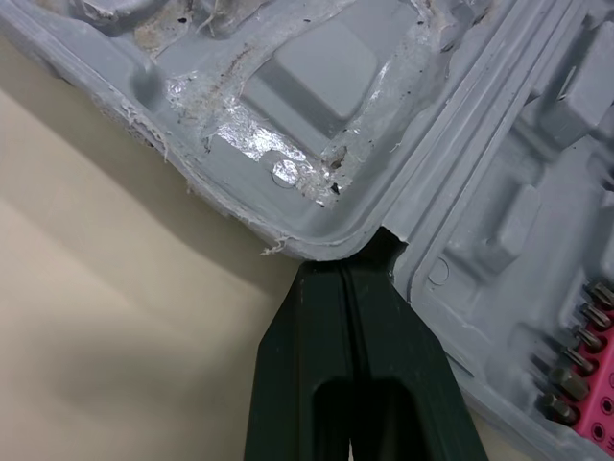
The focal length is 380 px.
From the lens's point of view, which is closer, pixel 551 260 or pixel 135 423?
pixel 135 423

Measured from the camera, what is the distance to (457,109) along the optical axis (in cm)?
10.0

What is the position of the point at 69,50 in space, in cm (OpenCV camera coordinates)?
(-4.9, -3.8, 7.8)

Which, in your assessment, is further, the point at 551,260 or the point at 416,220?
the point at 551,260

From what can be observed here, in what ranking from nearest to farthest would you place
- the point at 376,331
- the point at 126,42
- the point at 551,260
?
1. the point at 376,331
2. the point at 126,42
3. the point at 551,260

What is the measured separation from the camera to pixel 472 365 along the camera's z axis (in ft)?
0.313

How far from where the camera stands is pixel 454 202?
9.5cm

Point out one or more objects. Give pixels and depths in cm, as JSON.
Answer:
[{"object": "hinge notch", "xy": [384, 248], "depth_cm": 8.7}]

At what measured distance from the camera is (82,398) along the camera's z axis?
78 mm

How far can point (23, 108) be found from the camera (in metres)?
0.086

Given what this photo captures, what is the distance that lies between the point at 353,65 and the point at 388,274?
59 mm

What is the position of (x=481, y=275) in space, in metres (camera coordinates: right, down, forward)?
(0.051, 0.012, 0.107)

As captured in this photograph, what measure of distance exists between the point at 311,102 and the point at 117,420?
8.7 centimetres

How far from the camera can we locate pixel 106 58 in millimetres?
81

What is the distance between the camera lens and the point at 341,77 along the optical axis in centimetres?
10.1

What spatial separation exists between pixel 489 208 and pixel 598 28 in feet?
0.278

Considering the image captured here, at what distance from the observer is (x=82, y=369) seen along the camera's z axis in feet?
0.260

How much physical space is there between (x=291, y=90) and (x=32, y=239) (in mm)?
71
